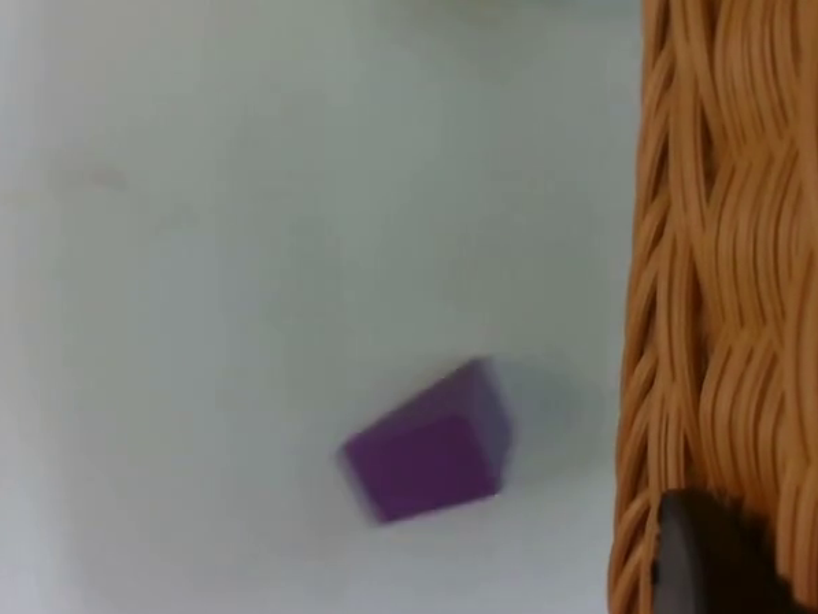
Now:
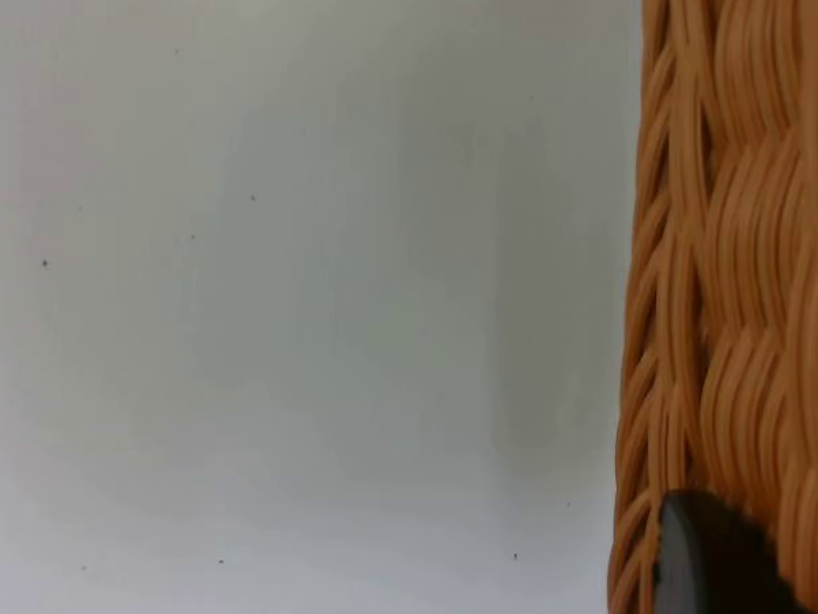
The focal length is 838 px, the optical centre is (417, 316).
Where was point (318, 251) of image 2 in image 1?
out of view
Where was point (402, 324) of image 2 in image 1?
out of view
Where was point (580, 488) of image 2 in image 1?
out of view
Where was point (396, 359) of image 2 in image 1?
out of view
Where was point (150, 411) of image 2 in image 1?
out of view
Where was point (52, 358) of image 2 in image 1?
out of view
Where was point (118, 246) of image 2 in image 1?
out of view
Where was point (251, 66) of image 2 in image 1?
out of view
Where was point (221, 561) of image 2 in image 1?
out of view
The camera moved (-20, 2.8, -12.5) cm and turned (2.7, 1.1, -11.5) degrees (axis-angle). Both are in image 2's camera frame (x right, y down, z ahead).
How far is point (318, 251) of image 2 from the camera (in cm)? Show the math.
Same point in image 1: out of view, so can't triangulate
Depth ≈ 26.3 cm
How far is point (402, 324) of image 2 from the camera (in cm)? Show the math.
Same point in image 1: out of view, so can't triangulate
Depth ≈ 27.8 cm
